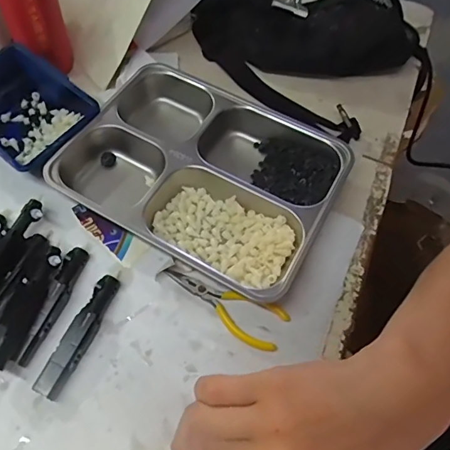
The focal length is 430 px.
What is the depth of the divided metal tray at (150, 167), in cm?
47.0
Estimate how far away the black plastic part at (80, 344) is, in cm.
40.3
